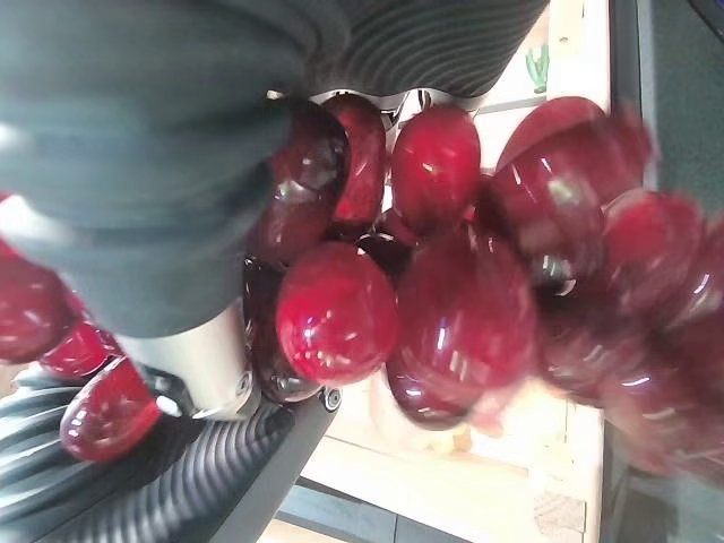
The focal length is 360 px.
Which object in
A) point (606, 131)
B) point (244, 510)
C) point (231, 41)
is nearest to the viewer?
point (231, 41)

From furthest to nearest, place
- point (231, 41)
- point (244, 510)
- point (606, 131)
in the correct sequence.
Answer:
point (244, 510) > point (606, 131) > point (231, 41)

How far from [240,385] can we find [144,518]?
0.132ft

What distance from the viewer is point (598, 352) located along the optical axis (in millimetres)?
77

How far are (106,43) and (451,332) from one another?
0.068m

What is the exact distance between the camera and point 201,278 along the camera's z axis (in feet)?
0.199

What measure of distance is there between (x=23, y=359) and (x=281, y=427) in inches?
2.54

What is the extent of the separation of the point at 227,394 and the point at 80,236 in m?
0.042

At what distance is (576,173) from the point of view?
67 millimetres

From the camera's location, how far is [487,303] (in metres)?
0.072

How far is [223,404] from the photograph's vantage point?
0.256ft

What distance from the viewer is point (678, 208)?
0.076m

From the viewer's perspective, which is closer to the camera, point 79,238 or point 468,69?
point 79,238

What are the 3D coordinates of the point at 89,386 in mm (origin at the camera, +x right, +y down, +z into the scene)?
(-63, 24, 88)

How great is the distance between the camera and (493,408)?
7.9cm

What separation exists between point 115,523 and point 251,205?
8.1 cm

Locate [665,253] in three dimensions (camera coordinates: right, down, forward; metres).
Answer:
(0.067, -0.007, 0.074)

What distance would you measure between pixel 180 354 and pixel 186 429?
0.034 m

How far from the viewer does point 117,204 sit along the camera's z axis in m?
0.048

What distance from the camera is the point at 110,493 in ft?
0.288

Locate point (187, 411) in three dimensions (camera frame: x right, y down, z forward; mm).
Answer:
(-34, 26, 76)

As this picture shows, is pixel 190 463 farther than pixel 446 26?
Yes

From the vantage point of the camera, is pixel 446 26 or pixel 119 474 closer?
pixel 446 26
